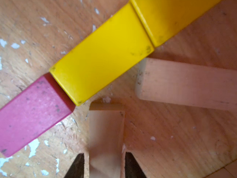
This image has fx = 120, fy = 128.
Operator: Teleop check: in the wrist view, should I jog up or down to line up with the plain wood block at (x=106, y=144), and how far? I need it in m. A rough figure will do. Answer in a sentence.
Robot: Move 0.02 meters up.
